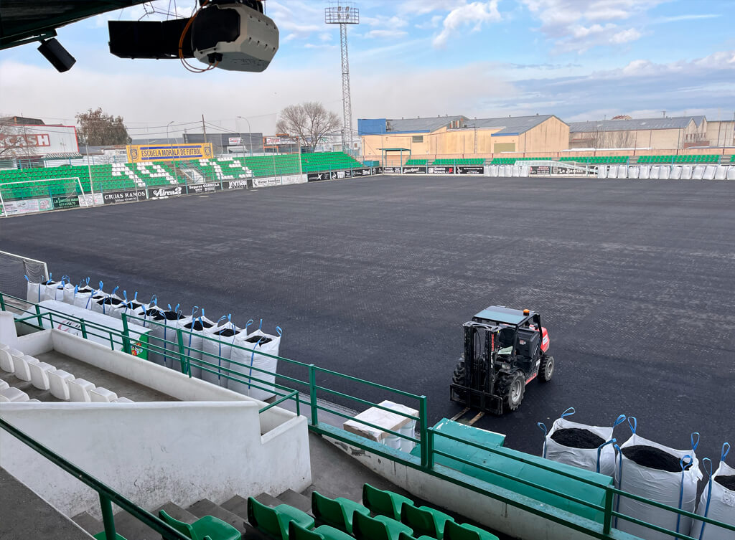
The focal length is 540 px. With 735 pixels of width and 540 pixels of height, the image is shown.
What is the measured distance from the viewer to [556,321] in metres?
13.3

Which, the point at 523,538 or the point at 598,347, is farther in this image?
the point at 598,347

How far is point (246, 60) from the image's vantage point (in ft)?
25.4

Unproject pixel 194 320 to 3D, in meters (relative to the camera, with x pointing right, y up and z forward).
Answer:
(-3.40, -0.99, 10.59)

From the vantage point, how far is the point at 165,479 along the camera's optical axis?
5.77m

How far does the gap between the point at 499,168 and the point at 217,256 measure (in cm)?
4250

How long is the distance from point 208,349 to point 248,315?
416cm

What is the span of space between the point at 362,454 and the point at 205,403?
7.92 feet

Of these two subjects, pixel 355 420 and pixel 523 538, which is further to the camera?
pixel 355 420

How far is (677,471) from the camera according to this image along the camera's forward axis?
5.94m

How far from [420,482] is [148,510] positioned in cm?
317

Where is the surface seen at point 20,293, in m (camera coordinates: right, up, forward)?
(-9.62, -0.66, 14.95)

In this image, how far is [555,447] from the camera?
6.64 meters

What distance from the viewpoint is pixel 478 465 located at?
6180 mm

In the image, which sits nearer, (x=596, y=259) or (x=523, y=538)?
(x=523, y=538)

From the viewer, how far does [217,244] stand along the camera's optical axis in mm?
23578

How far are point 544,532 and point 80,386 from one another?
595 centimetres

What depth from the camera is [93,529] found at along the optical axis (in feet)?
16.8

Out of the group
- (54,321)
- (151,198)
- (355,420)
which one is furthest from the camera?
(151,198)

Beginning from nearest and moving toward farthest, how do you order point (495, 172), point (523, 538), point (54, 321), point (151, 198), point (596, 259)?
point (523, 538) → point (54, 321) → point (596, 259) → point (151, 198) → point (495, 172)

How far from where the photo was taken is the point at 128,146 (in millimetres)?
53094

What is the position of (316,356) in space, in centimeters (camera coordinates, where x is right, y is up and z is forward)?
(-110, -185, 1159)

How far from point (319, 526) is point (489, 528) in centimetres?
225
